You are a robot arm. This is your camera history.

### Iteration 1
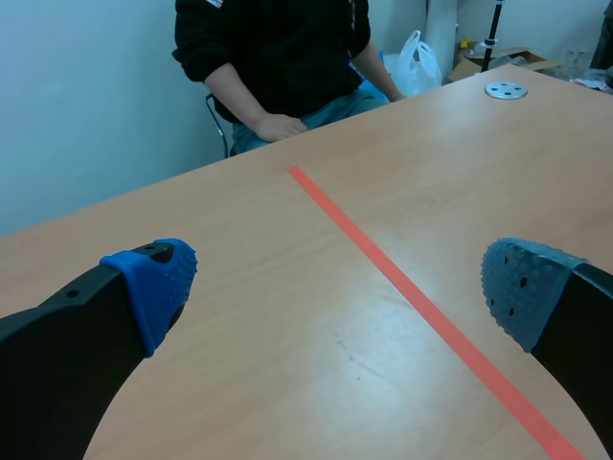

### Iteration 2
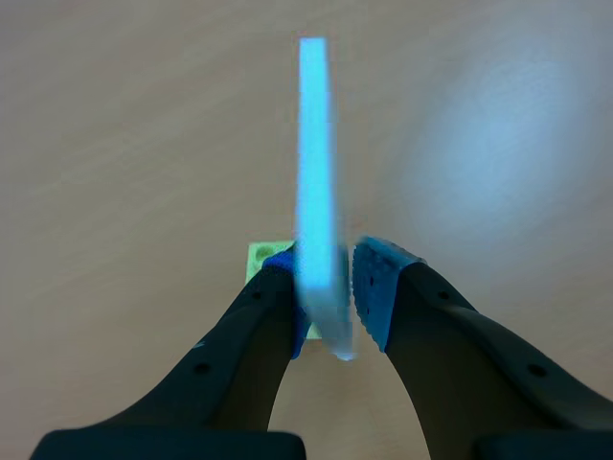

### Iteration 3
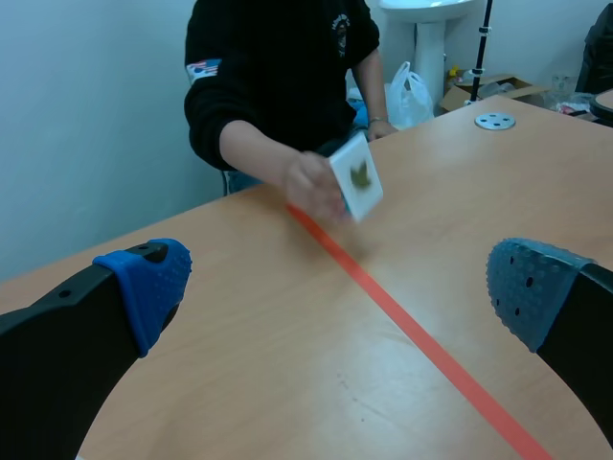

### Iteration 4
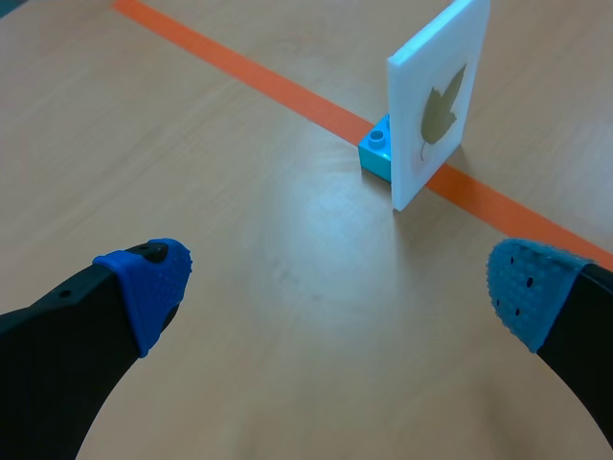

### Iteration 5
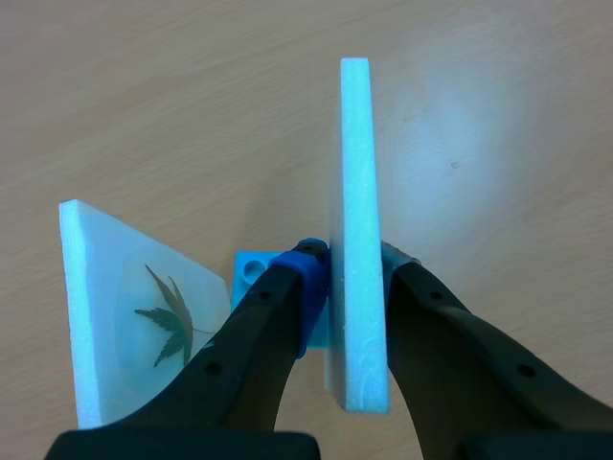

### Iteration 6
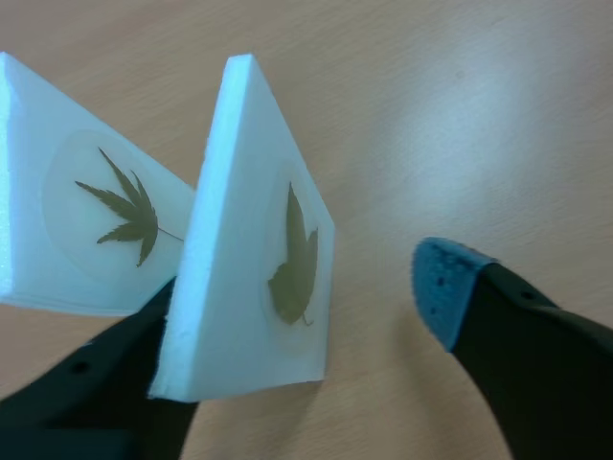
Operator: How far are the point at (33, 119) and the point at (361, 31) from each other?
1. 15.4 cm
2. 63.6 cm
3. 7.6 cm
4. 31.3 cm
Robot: 1.
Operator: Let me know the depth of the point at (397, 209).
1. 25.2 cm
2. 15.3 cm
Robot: 2.
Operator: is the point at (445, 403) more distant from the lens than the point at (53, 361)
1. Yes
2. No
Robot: 2.
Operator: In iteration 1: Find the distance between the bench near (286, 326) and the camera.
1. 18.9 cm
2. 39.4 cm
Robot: 2.
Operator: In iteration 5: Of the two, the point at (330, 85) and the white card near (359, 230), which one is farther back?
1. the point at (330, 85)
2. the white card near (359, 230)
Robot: 1.
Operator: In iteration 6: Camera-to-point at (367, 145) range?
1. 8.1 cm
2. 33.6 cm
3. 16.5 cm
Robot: 3.
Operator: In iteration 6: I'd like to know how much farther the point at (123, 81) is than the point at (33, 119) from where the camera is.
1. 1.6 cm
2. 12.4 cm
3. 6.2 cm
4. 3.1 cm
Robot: 2.
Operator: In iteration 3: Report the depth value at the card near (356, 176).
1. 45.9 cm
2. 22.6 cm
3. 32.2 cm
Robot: 1.
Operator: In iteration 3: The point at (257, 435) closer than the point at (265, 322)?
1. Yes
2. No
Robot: 1.
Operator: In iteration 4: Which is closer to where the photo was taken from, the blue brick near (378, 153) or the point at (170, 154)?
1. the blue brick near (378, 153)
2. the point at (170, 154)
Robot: 1.
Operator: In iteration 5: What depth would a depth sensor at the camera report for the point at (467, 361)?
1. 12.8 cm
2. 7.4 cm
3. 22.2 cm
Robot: 2.
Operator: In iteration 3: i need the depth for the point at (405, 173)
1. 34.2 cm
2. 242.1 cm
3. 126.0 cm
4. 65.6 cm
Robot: 4.
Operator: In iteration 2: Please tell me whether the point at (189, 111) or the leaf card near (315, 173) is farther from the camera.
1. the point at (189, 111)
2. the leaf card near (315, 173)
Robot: 1.
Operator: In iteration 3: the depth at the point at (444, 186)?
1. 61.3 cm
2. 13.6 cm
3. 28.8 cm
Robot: 1.
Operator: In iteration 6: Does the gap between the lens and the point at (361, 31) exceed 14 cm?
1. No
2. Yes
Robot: 2.
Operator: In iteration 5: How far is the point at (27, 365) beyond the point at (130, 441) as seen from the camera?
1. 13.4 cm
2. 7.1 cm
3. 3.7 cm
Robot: 1.
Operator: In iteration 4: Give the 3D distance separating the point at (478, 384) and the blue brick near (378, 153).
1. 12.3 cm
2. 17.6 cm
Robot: 1.
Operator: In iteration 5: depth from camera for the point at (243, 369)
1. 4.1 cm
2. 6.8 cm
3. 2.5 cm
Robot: 2.
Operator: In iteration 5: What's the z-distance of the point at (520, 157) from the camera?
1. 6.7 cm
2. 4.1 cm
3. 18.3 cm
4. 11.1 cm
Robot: 3.
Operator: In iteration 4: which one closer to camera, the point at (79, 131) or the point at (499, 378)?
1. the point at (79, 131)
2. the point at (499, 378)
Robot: 2.
